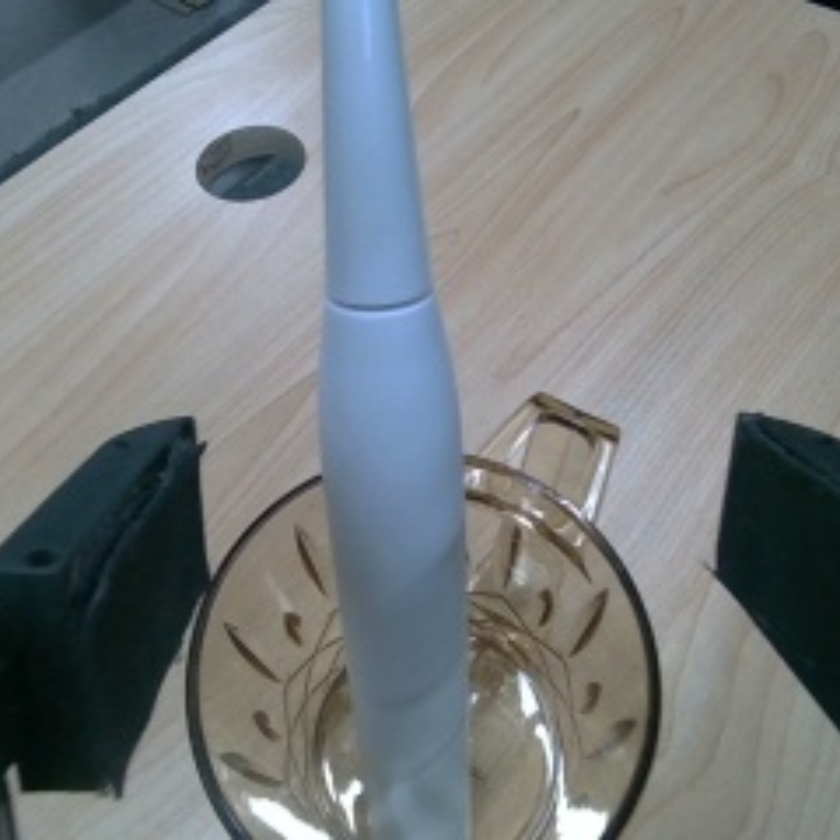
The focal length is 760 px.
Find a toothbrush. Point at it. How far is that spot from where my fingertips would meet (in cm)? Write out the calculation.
Where the fingertips would meet: pixel (450, 470), depth ≈ 11.4 cm
Toothbrush: pixel (386, 386), depth ≈ 10.9 cm
Ahead = object depth - fingertip depth = 10.9 - 11.4 = -0.5 cm
Right of the fingertips ≈ -0.9 cm
Down from the fingertips ≈ -1.2 cm
Total distance = sqrt(ahead^2 + right^2 + down^2) = sqrt((-0.5)^2 + (-0.9)^2 + (-1.2)^2) = 1.6 cm
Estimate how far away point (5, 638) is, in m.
0.065
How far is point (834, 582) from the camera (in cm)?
7.9
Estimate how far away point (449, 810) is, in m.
0.151
